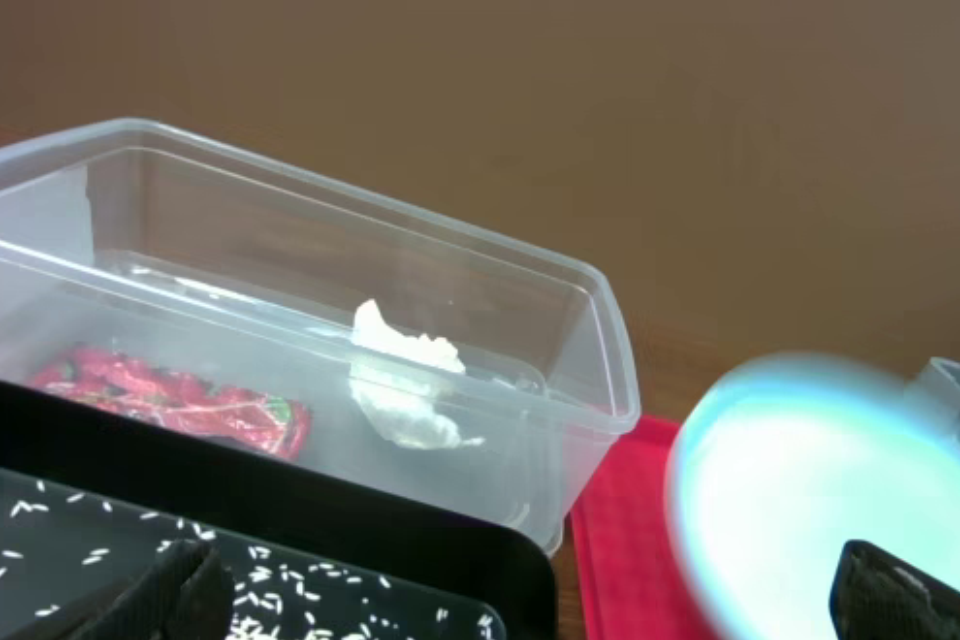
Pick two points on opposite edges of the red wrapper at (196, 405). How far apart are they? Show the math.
Real span: about 12.7 cm
Endpoints: (52, 366), (306, 435)
Span in the image = sqrt((306 - 52)^2 + (435 - 366)^2) = 263 px
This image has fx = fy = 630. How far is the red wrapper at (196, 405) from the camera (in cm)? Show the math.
Distance from the camera = focal length * real span / span in the image = 630 * 12.7 / 263 = 30.4 cm
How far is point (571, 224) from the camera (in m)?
0.599
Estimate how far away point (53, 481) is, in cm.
27.2
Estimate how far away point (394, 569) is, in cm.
28.9
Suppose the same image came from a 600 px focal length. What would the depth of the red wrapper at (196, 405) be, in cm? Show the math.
Distance from the camera = focal length * real span / span in the image = 600 * 12.7 / 263 = 29.0 cm
